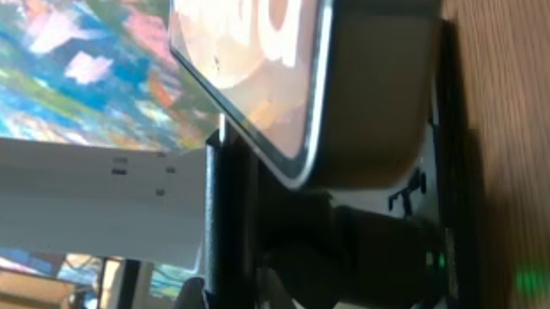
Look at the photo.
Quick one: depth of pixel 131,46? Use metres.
Looks like 1.192 metres.

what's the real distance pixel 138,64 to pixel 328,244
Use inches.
About 39.7 inches apart.

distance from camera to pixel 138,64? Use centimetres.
Around 125.3 centimetres.

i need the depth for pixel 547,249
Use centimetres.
34.5 centimetres from the camera.

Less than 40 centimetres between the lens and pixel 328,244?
Yep.

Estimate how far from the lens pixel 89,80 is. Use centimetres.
Pixel 89,80 sits about 132.9 centimetres away.

